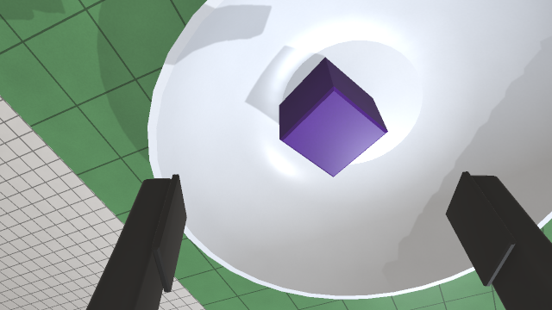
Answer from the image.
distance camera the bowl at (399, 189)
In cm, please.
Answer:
20.0 centimetres
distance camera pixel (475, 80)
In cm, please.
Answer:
16.3 centimetres
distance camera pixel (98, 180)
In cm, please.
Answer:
21.1 centimetres
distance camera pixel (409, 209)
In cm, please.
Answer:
19.8 centimetres
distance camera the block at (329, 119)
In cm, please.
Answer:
14.7 centimetres
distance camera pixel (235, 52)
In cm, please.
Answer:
14.8 centimetres
